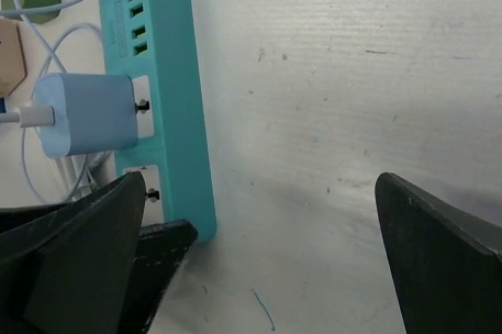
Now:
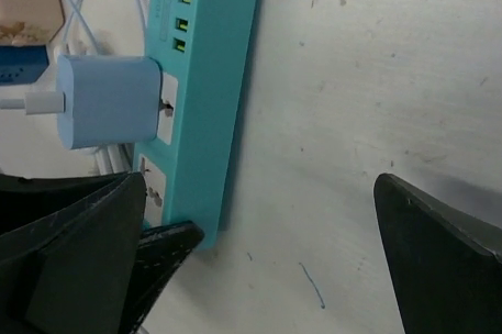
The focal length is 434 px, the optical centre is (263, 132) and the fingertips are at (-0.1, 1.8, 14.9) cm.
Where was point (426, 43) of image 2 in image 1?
[351, 89]
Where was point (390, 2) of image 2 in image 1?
[321, 57]
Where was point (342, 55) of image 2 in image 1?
[284, 100]
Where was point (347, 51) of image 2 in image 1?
[289, 97]
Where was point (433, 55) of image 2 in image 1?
[356, 98]
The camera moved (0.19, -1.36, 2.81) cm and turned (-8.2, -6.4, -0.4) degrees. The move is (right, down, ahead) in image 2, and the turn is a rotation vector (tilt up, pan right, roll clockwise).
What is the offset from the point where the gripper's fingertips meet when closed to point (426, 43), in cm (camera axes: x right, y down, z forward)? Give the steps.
Same point in image 1: (351, 89)
Lens distortion: small
Without the rotation = (351, 89) rotated by (8.2, 6.4, 0.4) degrees = (406, 23)
Disparity in x = 406 − 426 = -20 px
Pixels from centre = 406 − 263 = 143 px
Depth = (focal length × move right − pixels from centre × move ahead) / disparity = (434 × 0.19 − 143 × 2.81) / (-20) = (82.46 − 401.83) / (-20) = -319.37 / (-20) = 16.0 cm
Right of the camera = (x − centre x) × depth / focal length = (426 − 263) × 16.0 / 434 = 6.0 cm
Down from the camera = (y − centre y) × depth / focal length = (43 − 132) × 16.0 / 434 = -3.3 cm
Offset = (right, down, depth) − fingertips = (6.0, -3.3, 16.0) − (-0.1, 1.8, 14.9) = (6.1, -5.1, 1.1) cm
If I closed now, would that point be between the fingertips? no
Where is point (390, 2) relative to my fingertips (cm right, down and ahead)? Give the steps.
Same point in image 1: (321, 57)
Lens distortion: small
Without the rotation = (321, 57) rotated by (8.2, 6.4, 0.4) degrees = (375, -11)
Disparity in x = 375 − 390 = -15 px
Pixels from centre = 375 − 263 = 112 px
Depth = (focal length × move right − pixels from centre × move ahead) / disparity = (434 × 0.19 − 112 × 2.81) / (-15) = (82.46 − 314.72) / (-15) = -232.26 / (-15) = 15.5 cm
Right of the camera = (x − centre x) × depth / focal length = (390 − 263) × 15.5 / 434 = 4.5 cm
Down from the camera = (y − centre y) × depth / focal length = (2 − 132) × 15.5 / 434 = -4.6 cm
Offset = (right, down, depth) − fingertips = (4.5, -4.6, 15.5) − (-0.1, 1.8, 14.9) = (4.6, -6.4, 0.6) cm
If I closed now, would that point be between the fingertips? no
